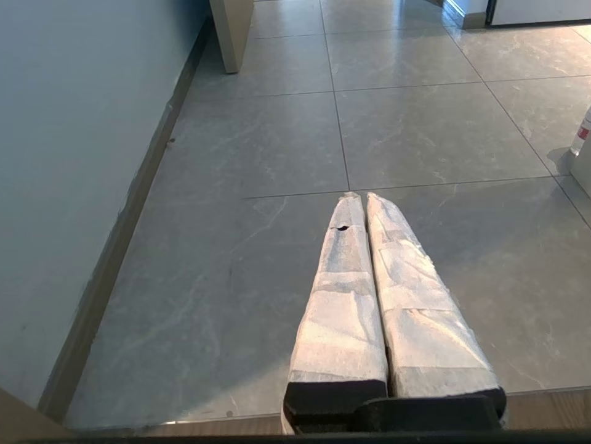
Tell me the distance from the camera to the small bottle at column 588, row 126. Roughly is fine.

1.1 m.

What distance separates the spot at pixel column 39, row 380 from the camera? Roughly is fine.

0.7 m.

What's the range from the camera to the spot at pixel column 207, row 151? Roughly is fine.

1.4 m.

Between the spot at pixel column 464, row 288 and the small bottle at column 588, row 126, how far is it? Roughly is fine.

0.7 m.

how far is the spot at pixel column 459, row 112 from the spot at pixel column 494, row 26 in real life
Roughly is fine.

0.9 m.

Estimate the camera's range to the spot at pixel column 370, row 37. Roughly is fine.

2.0 m.

